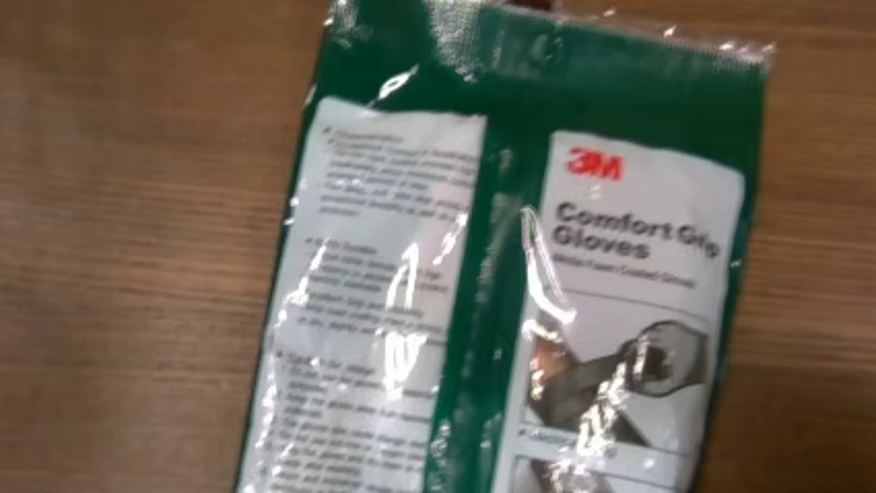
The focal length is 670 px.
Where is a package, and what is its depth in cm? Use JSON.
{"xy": [526, 182], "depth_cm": 19.3}
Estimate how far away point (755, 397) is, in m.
0.201
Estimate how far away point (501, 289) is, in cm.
18.9
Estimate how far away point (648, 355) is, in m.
0.184
